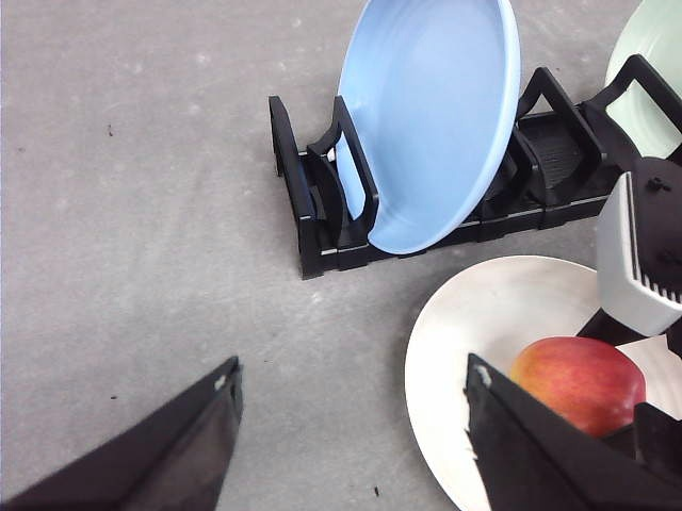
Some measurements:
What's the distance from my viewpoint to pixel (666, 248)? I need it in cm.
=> 19.5 cm
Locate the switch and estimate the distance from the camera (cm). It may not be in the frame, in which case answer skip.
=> skip
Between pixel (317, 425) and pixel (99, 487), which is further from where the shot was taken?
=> pixel (317, 425)
